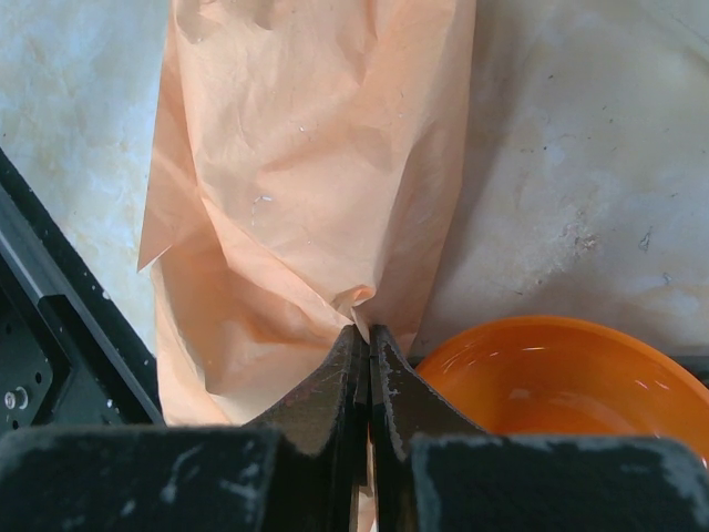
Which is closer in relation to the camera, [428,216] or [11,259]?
[428,216]

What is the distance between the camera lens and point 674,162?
0.415 feet

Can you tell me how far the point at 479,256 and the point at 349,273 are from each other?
0.168ft

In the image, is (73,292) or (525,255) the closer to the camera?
(525,255)

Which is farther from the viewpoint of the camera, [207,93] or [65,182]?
[65,182]

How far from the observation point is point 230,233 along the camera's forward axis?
147mm

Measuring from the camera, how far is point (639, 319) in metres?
0.132

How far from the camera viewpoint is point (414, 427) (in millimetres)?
73

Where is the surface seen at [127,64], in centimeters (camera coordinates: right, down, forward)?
(-11.3, -10.1, 24.5)

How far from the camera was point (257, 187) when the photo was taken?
0.139 metres

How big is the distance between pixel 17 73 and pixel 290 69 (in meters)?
0.257

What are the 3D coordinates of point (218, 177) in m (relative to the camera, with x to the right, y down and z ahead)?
(-0.039, -0.026, 0.142)

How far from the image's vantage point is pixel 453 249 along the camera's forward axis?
6.31 inches

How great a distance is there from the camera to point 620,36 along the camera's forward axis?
132 millimetres

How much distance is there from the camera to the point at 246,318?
176mm

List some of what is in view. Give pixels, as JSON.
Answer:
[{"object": "orange ring", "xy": [597, 410]}]

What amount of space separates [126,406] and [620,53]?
26.8cm

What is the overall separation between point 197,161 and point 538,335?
109 mm
